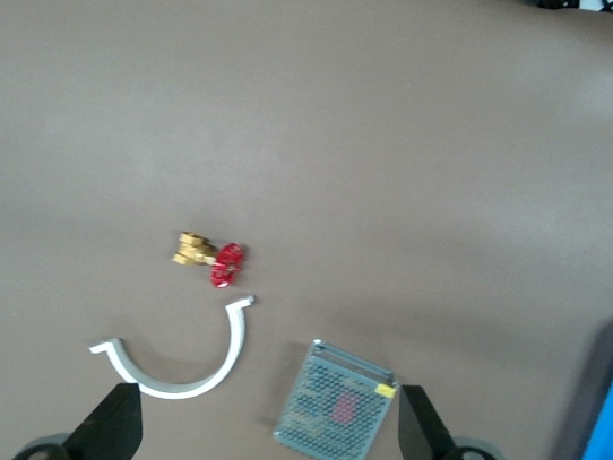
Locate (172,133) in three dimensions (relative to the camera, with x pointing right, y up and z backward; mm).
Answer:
(-153, 110, -501)

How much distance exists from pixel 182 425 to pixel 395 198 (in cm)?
37.4

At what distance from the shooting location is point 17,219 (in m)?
0.516

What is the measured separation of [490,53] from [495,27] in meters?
0.027

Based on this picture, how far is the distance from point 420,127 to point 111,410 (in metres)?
0.438

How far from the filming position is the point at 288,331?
0.512 m

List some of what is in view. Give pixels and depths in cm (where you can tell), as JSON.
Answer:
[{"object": "red-and-brass valve", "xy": [212, 259], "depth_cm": 48.3}, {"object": "white curved strip", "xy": [178, 391], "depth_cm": 50.6}, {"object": "mesh-covered box", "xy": [336, 406]}]

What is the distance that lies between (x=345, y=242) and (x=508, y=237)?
181mm

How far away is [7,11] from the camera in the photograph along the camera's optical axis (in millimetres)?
499

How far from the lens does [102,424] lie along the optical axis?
0.119m

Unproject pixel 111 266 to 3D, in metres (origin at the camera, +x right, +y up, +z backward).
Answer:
(-0.233, -0.043, -0.516)

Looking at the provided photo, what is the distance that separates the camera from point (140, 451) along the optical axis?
53.1 centimetres

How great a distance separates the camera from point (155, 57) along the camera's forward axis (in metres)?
0.495

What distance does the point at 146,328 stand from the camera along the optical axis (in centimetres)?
51.9

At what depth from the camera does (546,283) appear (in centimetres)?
49.4
